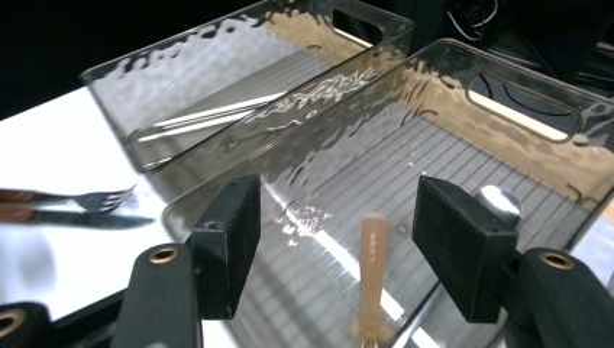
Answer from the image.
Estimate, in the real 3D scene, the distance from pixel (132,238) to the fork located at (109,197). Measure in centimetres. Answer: 5.3 cm.
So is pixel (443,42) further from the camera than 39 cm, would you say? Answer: No.
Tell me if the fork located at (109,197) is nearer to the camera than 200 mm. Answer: No.
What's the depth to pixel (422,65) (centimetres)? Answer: 26.6 cm.
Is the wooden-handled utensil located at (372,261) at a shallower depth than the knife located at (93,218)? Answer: Yes.
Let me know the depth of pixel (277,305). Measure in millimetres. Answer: 209 mm.
